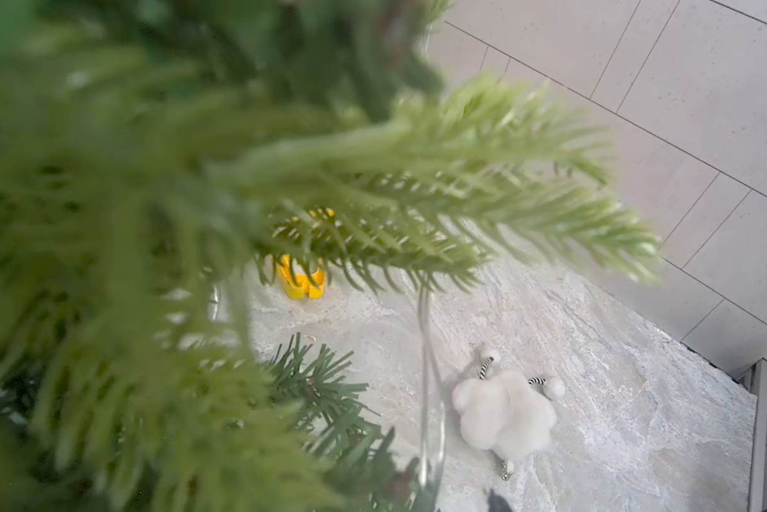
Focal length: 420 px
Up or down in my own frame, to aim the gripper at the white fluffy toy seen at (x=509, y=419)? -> For pointing at the white fluffy toy seen at (x=509, y=419), the required vertical shift in the gripper frame is down.
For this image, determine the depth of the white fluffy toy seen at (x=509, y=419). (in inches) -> 14 inches, roughly.
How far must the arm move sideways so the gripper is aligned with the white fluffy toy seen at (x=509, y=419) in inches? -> Roughly 3 inches to the right for the white fluffy toy seen at (x=509, y=419).
